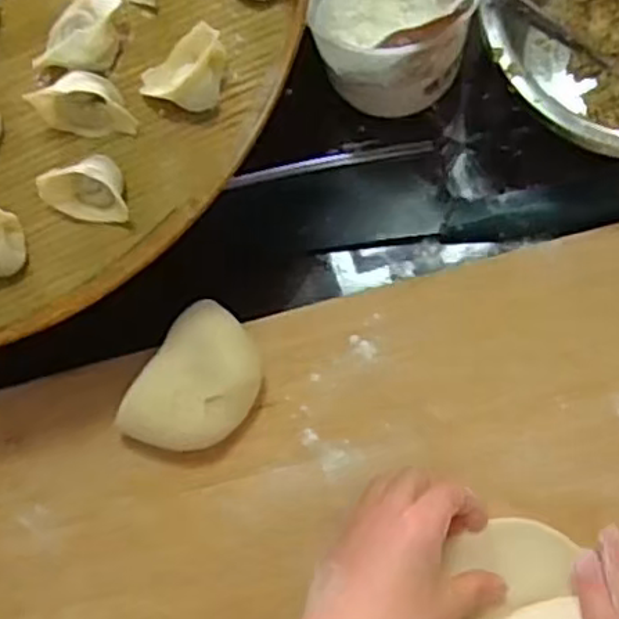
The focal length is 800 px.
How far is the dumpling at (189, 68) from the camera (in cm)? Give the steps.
Endpoints: (200, 21), (200, 115)
Real size ≈ 4.7 cm
Apparent size = 115 - 21 = 94 px
Distance from the camera = focal length * real size / apparent size = 800 * 4.7 / 94 = 40.0 cm
